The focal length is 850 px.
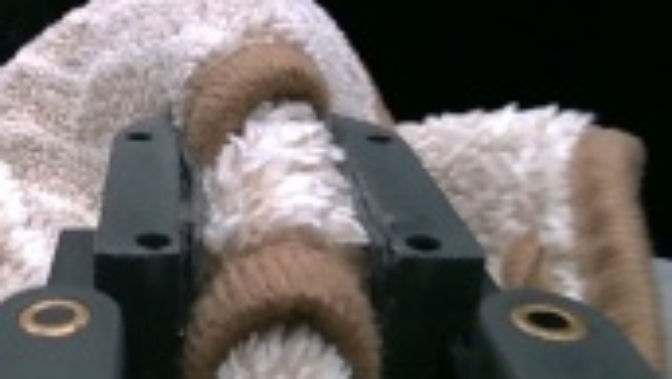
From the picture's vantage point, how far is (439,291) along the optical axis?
82 mm

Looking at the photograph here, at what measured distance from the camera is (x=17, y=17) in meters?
1.42

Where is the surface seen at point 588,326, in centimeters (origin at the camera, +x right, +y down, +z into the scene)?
(2.1, 1.1, 7.8)

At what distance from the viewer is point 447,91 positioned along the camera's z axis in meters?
1.21

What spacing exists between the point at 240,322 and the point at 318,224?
0.01 m

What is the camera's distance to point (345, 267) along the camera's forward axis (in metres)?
0.09

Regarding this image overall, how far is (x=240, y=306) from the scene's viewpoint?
8.1cm

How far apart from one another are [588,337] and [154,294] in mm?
38

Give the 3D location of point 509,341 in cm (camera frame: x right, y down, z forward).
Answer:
(1.4, 1.2, 7.5)

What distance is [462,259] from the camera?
0.267 ft

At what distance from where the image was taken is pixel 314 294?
0.263 feet

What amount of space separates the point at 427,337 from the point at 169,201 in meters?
0.03

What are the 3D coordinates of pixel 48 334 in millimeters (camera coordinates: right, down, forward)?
(-24, 12, 68)

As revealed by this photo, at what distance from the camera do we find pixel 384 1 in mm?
1219

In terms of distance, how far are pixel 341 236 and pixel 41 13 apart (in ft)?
4.76

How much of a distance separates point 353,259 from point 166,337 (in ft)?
0.07

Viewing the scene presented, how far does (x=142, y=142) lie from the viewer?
0.10 metres
